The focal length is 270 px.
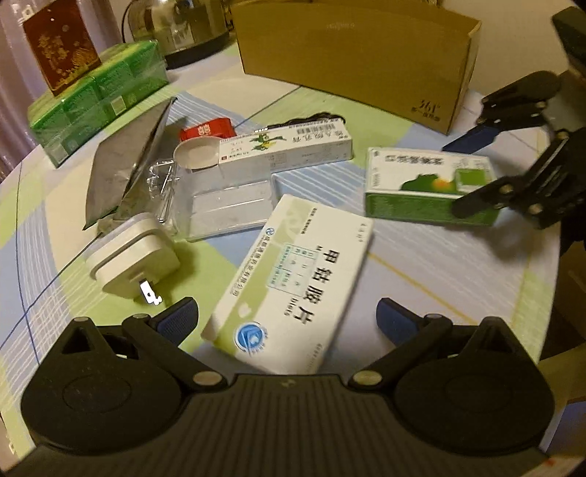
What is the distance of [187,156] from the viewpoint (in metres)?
0.253

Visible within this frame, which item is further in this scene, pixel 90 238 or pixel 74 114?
pixel 74 114

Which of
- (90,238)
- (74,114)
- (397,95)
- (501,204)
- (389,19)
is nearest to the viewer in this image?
(501,204)

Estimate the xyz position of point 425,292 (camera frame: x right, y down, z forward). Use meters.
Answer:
(0.094, 0.040, 0.170)

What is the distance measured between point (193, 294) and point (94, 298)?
0.100 meters

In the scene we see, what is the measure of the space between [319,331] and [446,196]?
0.130 metres

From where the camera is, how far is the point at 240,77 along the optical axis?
385 millimetres

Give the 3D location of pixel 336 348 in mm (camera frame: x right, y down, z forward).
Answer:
(29, 70, 157)

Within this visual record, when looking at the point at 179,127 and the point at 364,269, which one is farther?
the point at 179,127

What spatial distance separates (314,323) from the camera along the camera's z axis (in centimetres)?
14.8

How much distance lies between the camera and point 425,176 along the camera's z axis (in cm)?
18.8

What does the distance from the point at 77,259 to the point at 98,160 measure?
100 millimetres

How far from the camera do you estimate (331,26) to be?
22.9 cm

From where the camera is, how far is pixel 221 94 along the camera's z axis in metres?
0.356

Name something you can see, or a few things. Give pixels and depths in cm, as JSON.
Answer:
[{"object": "white tablet carton", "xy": [293, 282], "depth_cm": 16.2}]

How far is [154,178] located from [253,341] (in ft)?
0.539

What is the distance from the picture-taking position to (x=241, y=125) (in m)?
0.300

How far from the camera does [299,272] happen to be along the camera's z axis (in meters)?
0.165
